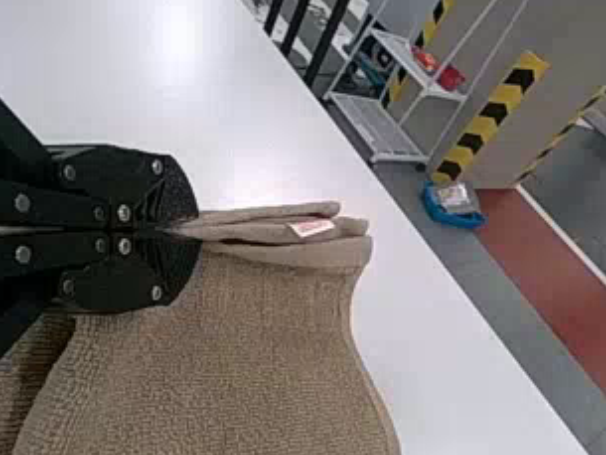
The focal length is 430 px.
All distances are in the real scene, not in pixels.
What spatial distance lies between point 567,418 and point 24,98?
1.822 meters

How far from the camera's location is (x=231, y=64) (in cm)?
55.9

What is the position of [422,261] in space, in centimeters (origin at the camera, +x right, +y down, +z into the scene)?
(12.2, 3.4, 42.9)

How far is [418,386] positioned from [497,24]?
7.116ft

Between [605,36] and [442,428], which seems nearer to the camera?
[442,428]

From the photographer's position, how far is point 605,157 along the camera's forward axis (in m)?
4.546

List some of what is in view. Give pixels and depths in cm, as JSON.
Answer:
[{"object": "towel", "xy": [245, 386], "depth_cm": 25.6}]

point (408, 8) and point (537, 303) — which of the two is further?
point (408, 8)

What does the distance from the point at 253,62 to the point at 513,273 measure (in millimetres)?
1876

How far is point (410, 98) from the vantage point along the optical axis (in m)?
2.457

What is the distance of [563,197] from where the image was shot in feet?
10.174

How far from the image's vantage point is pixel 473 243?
208.5cm

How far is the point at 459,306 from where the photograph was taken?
0.403 meters

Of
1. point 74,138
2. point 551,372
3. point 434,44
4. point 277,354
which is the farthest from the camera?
point 434,44

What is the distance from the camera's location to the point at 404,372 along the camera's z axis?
0.324 meters

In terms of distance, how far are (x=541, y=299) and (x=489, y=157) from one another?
2.717 ft

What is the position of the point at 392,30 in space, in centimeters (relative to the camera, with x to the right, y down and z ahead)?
(54.1, -118.4, 254.5)

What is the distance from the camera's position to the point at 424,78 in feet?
6.441
